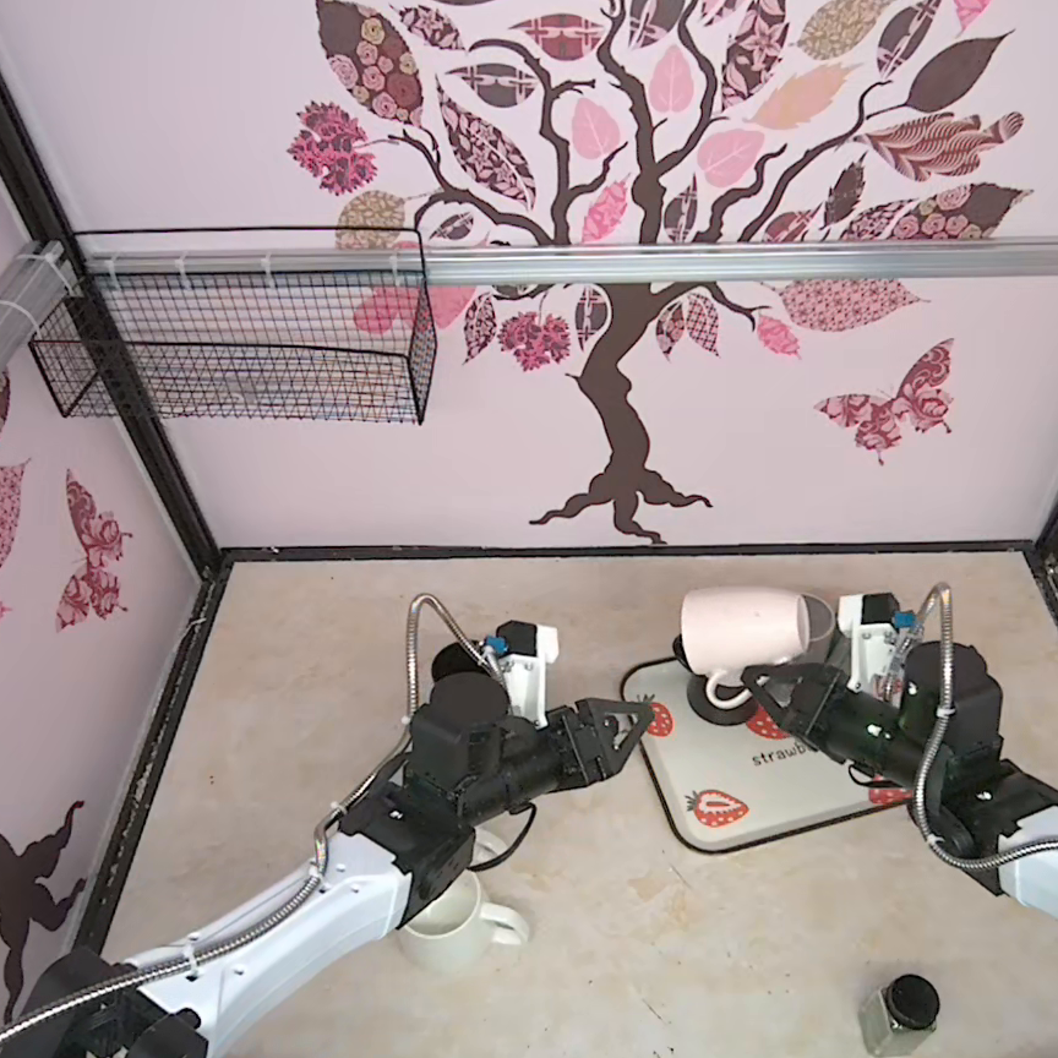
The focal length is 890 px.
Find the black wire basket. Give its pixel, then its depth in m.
(363, 353), 0.830 m
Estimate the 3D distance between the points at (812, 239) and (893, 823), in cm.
63.7
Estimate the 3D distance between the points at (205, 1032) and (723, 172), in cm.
86.4
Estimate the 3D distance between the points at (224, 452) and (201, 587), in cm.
21.6
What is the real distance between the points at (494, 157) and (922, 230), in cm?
45.8
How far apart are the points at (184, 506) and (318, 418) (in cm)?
36.9
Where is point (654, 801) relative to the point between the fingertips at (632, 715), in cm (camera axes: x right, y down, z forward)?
3.2, 11.1, 18.2
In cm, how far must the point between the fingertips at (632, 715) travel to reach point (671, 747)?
26.1
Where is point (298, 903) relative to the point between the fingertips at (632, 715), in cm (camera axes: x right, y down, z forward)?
-21.0, 8.6, -27.1
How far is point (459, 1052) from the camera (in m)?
0.826
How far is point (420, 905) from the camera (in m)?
0.619
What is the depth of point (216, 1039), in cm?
46.0
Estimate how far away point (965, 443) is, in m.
1.185
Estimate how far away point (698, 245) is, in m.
0.949
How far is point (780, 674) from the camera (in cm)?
78.3
